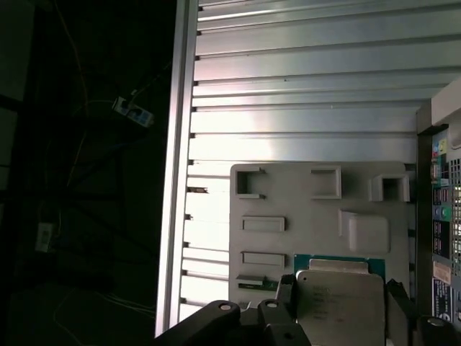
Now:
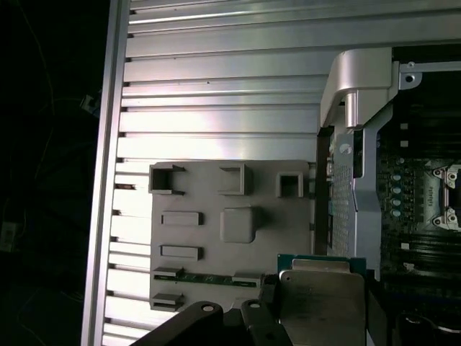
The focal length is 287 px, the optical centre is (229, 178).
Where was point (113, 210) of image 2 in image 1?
[185, 215]
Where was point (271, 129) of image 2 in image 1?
[360, 128]
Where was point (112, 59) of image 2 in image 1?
[181, 58]
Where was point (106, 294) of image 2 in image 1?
[180, 302]
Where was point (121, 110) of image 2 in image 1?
[191, 110]
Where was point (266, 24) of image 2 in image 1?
[350, 16]
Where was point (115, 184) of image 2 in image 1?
[187, 188]
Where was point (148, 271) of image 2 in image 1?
[226, 279]
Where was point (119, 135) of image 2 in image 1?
[190, 136]
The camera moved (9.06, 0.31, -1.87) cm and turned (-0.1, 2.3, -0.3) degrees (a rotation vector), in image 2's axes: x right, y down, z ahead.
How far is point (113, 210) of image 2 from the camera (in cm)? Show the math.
Match in image 1: (185, 215)
Lens distortion: small
Without the rotation = (185, 215) rotated by (0.1, -2.3, 0.3) degrees = (173, 214)
Disparity in x = 173 - 113 = 60 px
Pixels from centre = 173 - 229 = -56 px
Depth = (focal length · move right - pixels from centre · move ahead) / disparity = (287 · 9.06 - (-56) · (-1.87)) / 60 = (2600.22 - 104.72) / 60 = 2495.5 / 60 = 41.6 cm
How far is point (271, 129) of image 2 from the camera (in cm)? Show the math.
Match in image 1: (360, 128)
Lens distortion: small
Without the rotation = (360, 128) rotated by (0.1, -2.3, 0.3) degrees = (347, 129)
Disparity in x = 347 - 271 = 76 px
Pixels from centre = 347 - 229 = 118 px
Depth = (focal length · move right - pixels from centre · move ahead) / disparity = (287 · 9.06 - 118 · (-1.87)) / 76 = (2600.22 - (-220.66)) / 76 = 2820.88 / 76 = 37.1 cm
